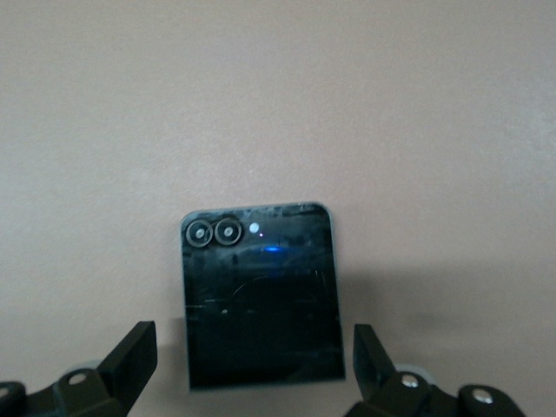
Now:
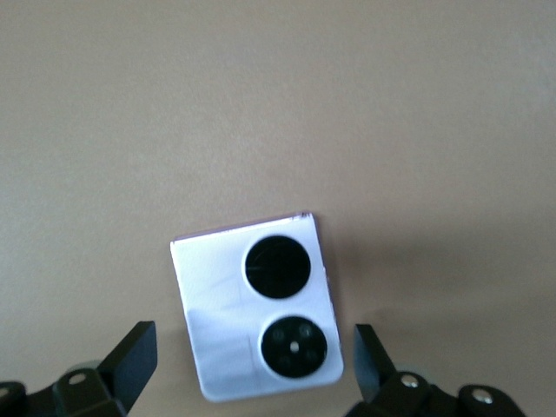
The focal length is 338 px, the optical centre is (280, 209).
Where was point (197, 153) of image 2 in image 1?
[206, 179]
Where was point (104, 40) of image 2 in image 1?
[129, 48]
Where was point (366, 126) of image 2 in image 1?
[384, 180]
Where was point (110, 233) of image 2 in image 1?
[97, 248]
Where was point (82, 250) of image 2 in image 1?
[63, 262]
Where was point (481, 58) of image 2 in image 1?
[504, 133]
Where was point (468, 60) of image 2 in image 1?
[492, 132]
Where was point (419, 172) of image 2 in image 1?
[430, 235]
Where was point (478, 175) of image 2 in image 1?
[488, 248]
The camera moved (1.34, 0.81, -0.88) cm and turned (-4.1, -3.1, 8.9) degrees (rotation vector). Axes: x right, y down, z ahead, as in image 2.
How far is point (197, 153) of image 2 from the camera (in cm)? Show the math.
Same point in image 1: (206, 179)
Lens distortion: small
Corrected for the turn = (206, 179) rotated by (4.1, 3.1, -8.9) degrees = (219, 165)
Shift in x = 219 - 197 = 22 px
Pixels from centre = 219 - 280 = -61 px
Depth = (focal length * move right - pixels from centre * move ahead) / shift = (338 * 1.34 - (-61) * (-0.88)) / 22 = (452.92 - 53.68) / 22 = 399.24 / 22 = 18.1 cm
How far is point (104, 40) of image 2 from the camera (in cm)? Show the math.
Same point in image 1: (129, 48)
Lens distortion: small
Corrected for the turn = (129, 48) rotated by (4.1, 3.1, -8.9) degrees = (121, 46)
Shift in x = 121 - 104 = 17 px
Pixels from centre = 121 - 280 = -159 px
Depth = (focal length * move right - pixels from centre * move ahead) / shift = (338 * 1.34 - (-159) * (-0.88)) / 17 = (452.92 - 139.92) / 17 = 313 / 17 = 18.4 cm
